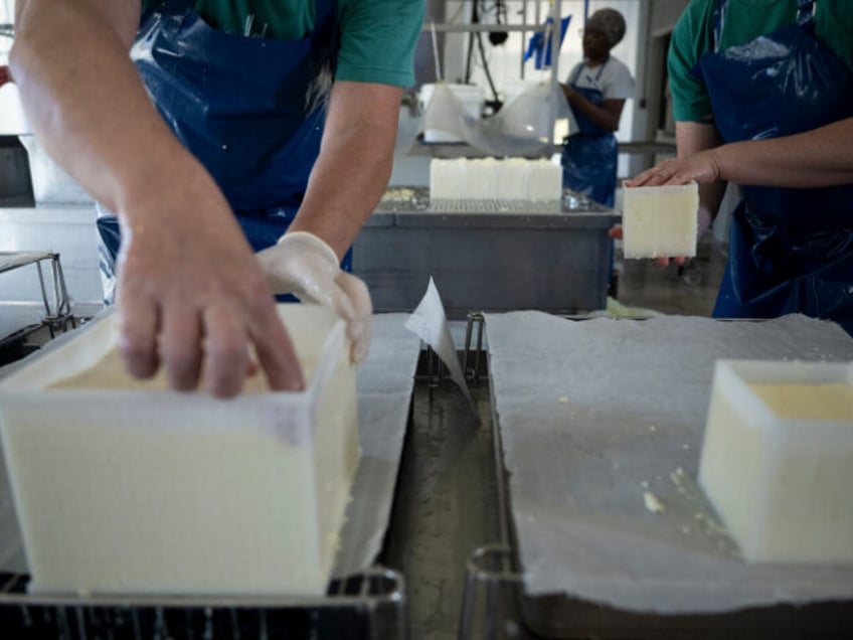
[INFO] the person in background @ (596, 110) camera range: 14 ft
